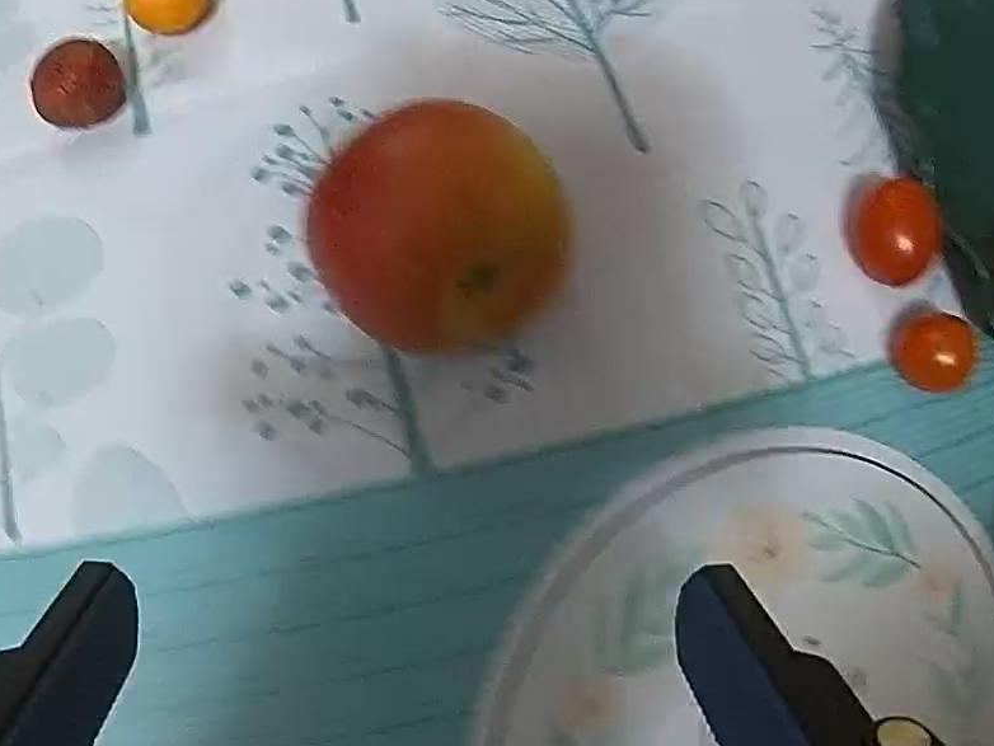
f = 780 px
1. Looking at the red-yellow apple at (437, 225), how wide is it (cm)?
roughly 6.5 cm
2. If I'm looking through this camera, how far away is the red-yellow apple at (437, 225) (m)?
roughly 0.180 m
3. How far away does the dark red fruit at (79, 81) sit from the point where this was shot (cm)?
roughly 23.4 cm
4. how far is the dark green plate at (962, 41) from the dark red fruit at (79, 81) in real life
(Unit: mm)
roughly 360 mm
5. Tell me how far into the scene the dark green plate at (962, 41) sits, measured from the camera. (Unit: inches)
roughly 10.1 in
